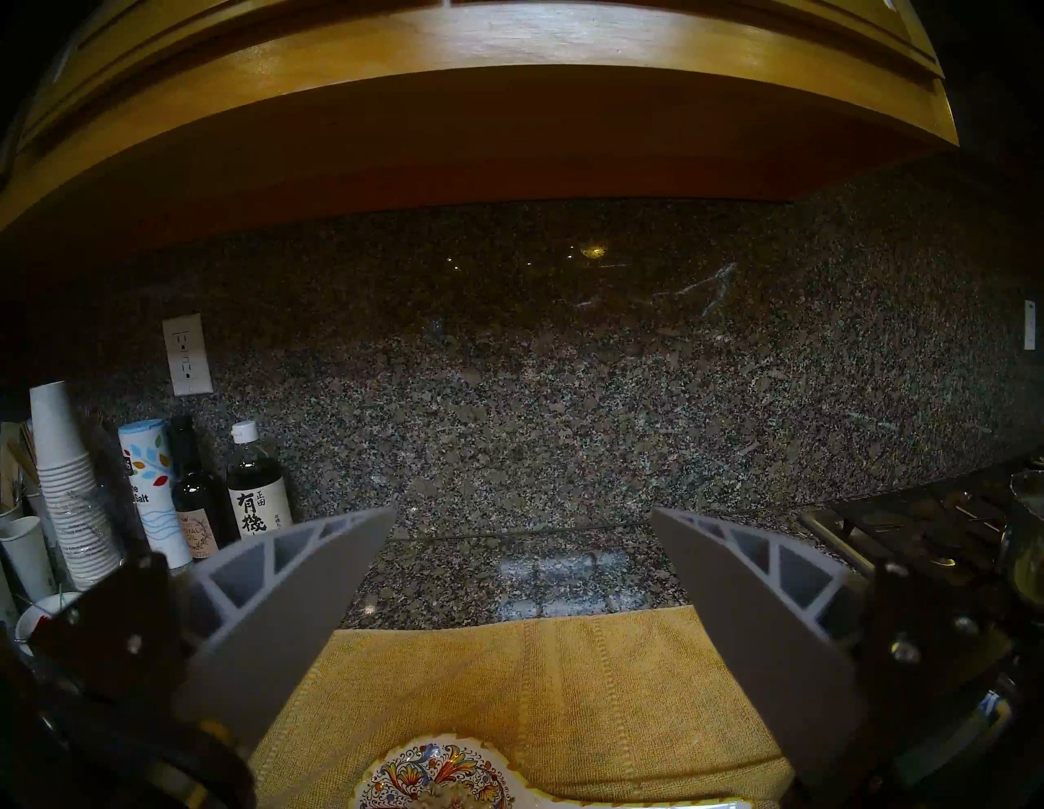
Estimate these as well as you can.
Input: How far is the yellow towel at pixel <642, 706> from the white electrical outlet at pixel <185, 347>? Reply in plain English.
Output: The straight-line distance between the yellow towel at pixel <642, 706> and the white electrical outlet at pixel <185, 347> is 686 millimetres.
